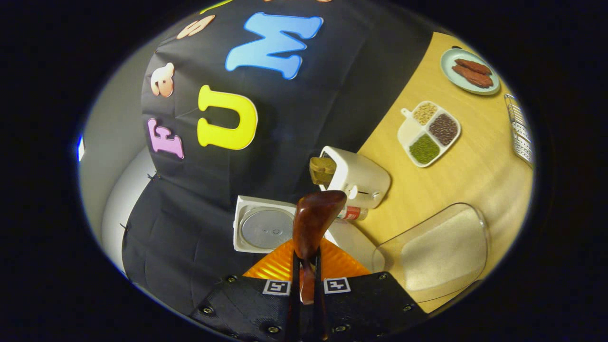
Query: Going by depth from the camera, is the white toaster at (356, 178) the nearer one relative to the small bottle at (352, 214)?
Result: yep
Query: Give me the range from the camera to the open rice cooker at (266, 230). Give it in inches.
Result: 18.1
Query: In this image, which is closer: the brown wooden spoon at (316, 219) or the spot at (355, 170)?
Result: brown wooden spoon at (316, 219)
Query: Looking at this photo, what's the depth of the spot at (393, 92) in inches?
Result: 17.1
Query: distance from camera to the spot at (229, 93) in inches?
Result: 18.7
